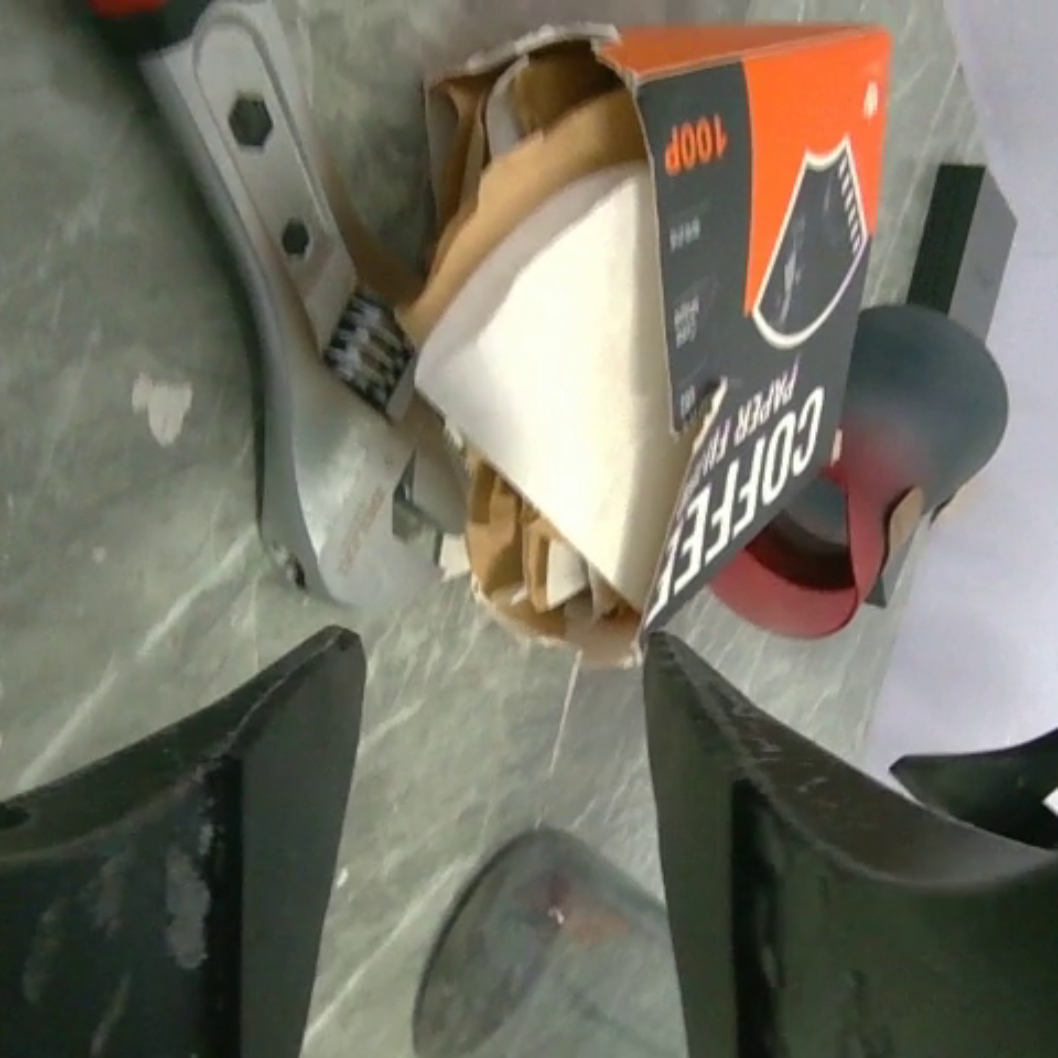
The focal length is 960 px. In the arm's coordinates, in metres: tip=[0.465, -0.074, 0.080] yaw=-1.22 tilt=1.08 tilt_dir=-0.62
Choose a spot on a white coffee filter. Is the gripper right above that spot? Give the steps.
White coffee filter: at (578, 375)
Spot straight below the gripper: (218, 555)
Error right in the image ≈ 0.051 m
Error up in the image ≈ 0.032 m
Image right, in the arm's axes = (cos(yaw), sin(yaw)) = (cos(-1.22), sin(-1.22)) = (0.344, -0.939)
Image up, in the arm's axes = (-sin(yaw), cos(yaw)) = (0.939, 0.344)
Move = error right × image right + error up × image up = 0.051 × (0.344, -0.939) + 0.032 × (0.939, 0.344) = (0.048, -0.037) m
New position = tip + move = (0.465, -0.074) + (0.048, -0.037) = (0.513, -0.111) m
Length of the move = √(0.048² + (-0.037)²) = 0.061 m
Lined up (within 0.02 m)? 0.061 ≥ 0.02, so no
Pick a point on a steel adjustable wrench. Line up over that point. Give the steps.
Steel adjustable wrench: at (292, 331)
Spot straight below the gripper: (218, 555)
Error right in the image ≈ 0.011 m
Error up in the image ≈ 0.043 m
Image right, in the arm's axes = (cos(yaw), sin(yaw)) = (cos(-1.22), sin(-1.22)) = (0.344, -0.939)
Image up, in the arm's axes = (-sin(yaw), cos(yaw)) = (0.939, 0.344)
Move = error right × image right + error up × image up = 0.011 × (0.344, -0.939) + 0.043 × (0.939, 0.344) = (0.044, 0.004) m
New position = tip + move = (0.465, -0.074) + (0.044, 0.004) = (0.509, -0.070) m
Length of the move = √(0.044² + 0.004²) = 0.044 m
Already lined up (within 0.02 m)? 0.044 ≥ 0.02, so no
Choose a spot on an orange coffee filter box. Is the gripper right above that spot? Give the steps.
Orange coffee filter box: at (757, 221)
Spot straight below the gripper: (218, 555)
Error right in the image ≈ 0.105 m
Error up in the image ≈ 0.061 m
Image right, in the arm's axes = (cos(yaw), sin(yaw)) = (cos(-1.22), sin(-1.22)) = (0.344, -0.939)
Image up, in the arm's axes = (-sin(yaw), cos(yaw)) = (0.939, 0.344)
Move = error right × image right + error up × image up = 0.105 × (0.344, -0.939) + 0.061 × (0.939, 0.344) = (0.093, -0.078) m
New position = tip + move = (0.465, -0.074) + (0.093, -0.078) = (0.558, -0.152) m
Length of the move = √(0.093² + (-0.078)²) = 0.121 m
Lined up (within 0.02 m)? 0.121 ≥ 0.02, so no
